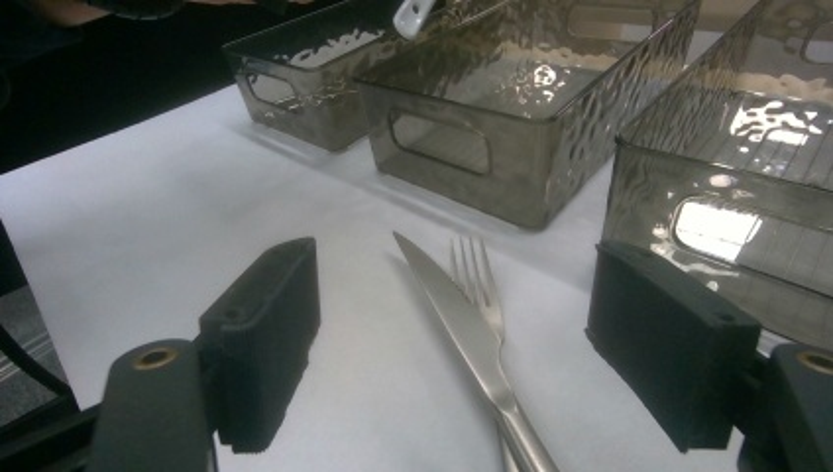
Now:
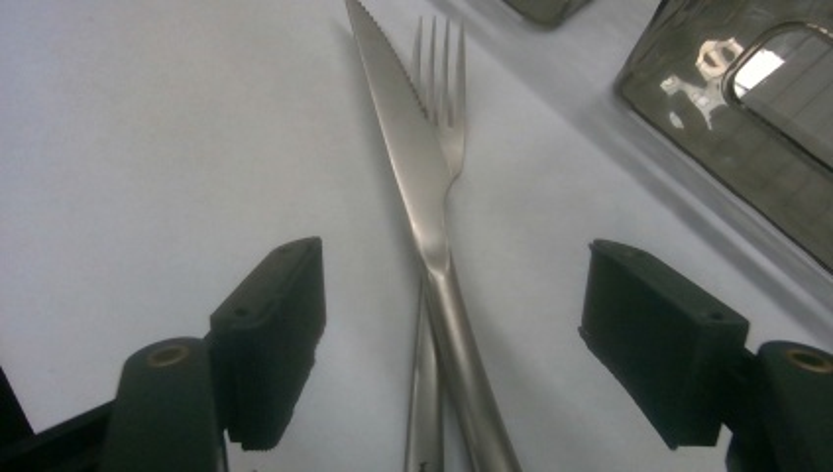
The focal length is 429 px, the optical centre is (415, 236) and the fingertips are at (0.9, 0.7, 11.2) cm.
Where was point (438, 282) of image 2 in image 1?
[509, 418]
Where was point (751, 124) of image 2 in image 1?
[706, 259]
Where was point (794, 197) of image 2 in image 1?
[770, 305]
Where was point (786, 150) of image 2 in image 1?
[742, 273]
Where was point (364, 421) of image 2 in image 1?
out of view
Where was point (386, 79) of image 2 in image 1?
[435, 282]
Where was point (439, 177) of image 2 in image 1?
[490, 342]
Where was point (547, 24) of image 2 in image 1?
[537, 227]
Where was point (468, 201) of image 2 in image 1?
[517, 358]
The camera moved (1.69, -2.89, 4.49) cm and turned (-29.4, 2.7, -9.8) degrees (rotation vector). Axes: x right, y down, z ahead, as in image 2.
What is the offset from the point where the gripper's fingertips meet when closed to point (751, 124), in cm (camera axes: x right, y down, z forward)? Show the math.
Same point in image 1: (706, 259)
Lens distortion: small
Corrected for the turn = (706, 259) rotated by (29.4, -2.7, 9.8) degrees = (710, 82)
Disparity in y = 82 − 124 = -42 px
Pixels from centre = 82 − 236 = -154 px
Depth = (focal length × move down − pixels from centre × move ahead) ÷ disparity = (429 × (-2.89) − (-154) × 4.49) ÷ (-42) = (-1239.81 − (-691.46)) ÷ (-42) = -548.35 ÷ (-42) = 13.1 cm
Right of the camera = (x − centre x) × depth ÷ focal length = (751 − 415) × 13.1 ÷ 429 = 10.3 cm
Down from the camera = (y − centre y) × depth ÷ focal length = (124 − 236) × 13.1 ÷ 429 = -3.4 cm
Offset = (right, down, depth) − fingertips = (10.3, -3.4, 13.1) − (0.9, 0.7, 11.2) = (9.4, -4.1, 1.9) cm
Between the fingers? no
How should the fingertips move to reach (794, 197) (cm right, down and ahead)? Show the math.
Same point in image 1: (770, 305)
Lens distortion: small
Corrected for the turn = (770, 305) rotated by (29.4, -2.7, 9.8) degrees = (745, 140)
Disparity in y = 140 − 197 = -57 px
Pixels from centre = 140 − 236 = -96 px
Depth = (focal length × move down − pixels from centre × move ahead) ÷ disparity = (429 × (-2.89) − (-96) × 4.49) ÷ (-57) = (-1239.81 − (-431.04)) ÷ (-57) = -808.77 ÷ (-57) = 14.2 cm
Right of the camera ≈ 12.7 cm
Down from the camera ≈ -1.3 cm
Offset = (right, down, depth) − fingertips = (12.7, -1.3, 14.2) − (0.9, 0.7, 11.2) = (11.8, -2.0, 3.0) cm
Between the fingers? no
